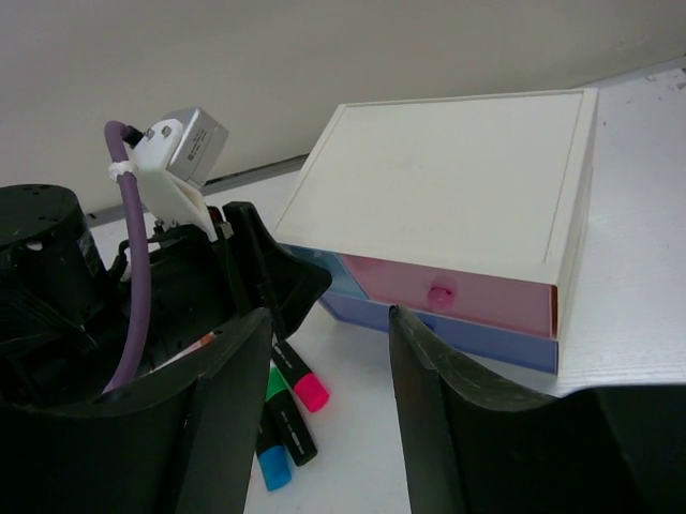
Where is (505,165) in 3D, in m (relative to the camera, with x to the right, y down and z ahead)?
(0.114, -0.067, 0.300)

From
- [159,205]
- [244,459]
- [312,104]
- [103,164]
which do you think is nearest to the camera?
[244,459]

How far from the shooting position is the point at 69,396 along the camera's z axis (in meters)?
0.199

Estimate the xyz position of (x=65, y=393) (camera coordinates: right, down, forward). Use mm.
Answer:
(-132, 63, 198)

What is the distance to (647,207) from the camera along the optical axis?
1.352 feet

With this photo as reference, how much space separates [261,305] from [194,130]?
0.113 metres

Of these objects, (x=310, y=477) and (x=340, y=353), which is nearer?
(x=310, y=477)

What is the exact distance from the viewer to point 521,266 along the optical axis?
0.824 ft

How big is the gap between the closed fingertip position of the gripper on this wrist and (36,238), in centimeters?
12.2

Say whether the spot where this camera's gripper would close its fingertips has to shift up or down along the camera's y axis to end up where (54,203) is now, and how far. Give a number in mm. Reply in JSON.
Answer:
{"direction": "up", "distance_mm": 43}

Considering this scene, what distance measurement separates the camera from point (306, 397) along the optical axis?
0.420m

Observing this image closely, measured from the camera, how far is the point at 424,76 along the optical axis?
0.578 m

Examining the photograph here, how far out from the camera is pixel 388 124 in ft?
1.237

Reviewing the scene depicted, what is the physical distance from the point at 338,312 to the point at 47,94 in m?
0.562

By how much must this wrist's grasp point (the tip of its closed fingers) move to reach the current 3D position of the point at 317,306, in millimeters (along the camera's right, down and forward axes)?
(-26, 35, 346)

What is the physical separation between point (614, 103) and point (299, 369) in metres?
0.487

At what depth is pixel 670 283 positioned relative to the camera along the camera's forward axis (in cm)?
36.3

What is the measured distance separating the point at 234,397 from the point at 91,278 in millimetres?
131

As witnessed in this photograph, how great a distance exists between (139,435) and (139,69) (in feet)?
2.163

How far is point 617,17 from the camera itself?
0.499 meters

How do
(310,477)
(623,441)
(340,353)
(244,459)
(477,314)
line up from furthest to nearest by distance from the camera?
(340,353)
(310,477)
(477,314)
(244,459)
(623,441)

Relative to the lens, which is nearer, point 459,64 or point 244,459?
point 244,459

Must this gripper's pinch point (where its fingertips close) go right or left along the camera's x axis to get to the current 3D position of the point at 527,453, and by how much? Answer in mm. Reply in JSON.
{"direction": "right", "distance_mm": 24}

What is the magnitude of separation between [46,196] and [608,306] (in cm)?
41.7

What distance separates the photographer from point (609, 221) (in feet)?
1.377

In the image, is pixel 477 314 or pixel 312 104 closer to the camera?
pixel 477 314

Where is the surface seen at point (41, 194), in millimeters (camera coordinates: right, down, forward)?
(-134, -29, 185)
